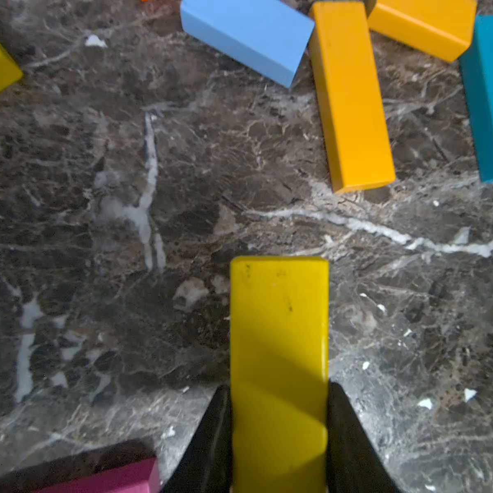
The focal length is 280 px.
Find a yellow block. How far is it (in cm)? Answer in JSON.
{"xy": [280, 286], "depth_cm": 8.2}
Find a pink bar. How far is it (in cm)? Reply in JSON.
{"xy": [135, 478], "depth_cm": 11.2}
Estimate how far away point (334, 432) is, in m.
0.077
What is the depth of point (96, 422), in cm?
12.0
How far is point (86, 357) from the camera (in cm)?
12.2
